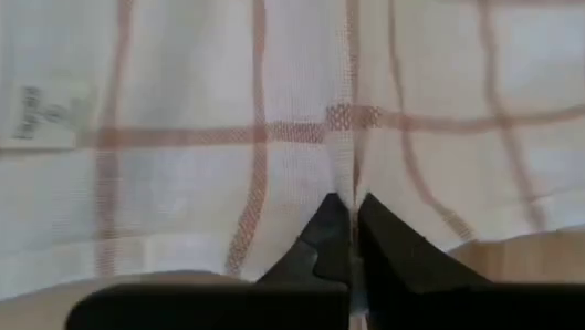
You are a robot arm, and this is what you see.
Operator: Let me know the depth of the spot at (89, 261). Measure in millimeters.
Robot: 135 millimeters
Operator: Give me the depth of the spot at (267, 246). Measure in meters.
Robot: 0.136 meters
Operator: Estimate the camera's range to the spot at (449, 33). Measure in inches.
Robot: 6.4 inches
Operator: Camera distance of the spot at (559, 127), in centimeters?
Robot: 16.2 centimeters
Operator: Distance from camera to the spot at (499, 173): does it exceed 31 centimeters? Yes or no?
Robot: no
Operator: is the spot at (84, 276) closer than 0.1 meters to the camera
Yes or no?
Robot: no
